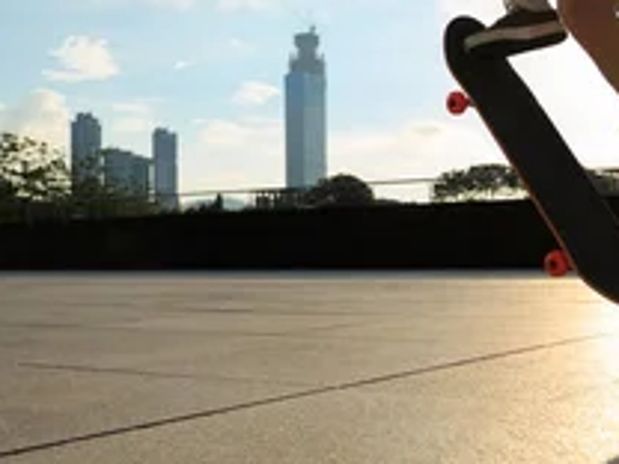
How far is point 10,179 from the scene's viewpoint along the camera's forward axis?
191 feet

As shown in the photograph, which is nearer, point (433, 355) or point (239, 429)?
point (239, 429)

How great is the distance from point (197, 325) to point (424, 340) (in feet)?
5.91

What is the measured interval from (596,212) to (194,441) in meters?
2.15

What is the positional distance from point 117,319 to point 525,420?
4.67m

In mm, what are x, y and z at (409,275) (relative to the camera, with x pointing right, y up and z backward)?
(1556, -679, -14373)

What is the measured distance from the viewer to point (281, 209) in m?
19.4

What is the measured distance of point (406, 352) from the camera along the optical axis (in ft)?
13.8

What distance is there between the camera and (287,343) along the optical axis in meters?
4.77

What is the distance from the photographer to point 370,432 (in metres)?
2.39

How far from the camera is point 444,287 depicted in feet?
34.6

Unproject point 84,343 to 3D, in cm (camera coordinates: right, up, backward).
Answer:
(-117, -60, -505)

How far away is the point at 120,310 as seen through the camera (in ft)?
25.4

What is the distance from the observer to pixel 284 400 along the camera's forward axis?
2.96 m

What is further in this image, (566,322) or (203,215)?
(203,215)

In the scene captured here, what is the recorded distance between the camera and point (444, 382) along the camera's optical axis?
3256mm

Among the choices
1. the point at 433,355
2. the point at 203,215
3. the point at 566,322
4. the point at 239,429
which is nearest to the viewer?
the point at 239,429

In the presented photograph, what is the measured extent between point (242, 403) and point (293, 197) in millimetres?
17060

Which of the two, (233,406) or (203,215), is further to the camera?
(203,215)

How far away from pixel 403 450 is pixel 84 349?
2883 mm

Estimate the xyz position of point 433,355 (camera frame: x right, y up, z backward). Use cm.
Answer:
(55, -55, -408)

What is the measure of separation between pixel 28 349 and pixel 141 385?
160 cm

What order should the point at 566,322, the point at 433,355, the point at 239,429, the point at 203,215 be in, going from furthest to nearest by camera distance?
the point at 203,215 → the point at 566,322 → the point at 433,355 → the point at 239,429
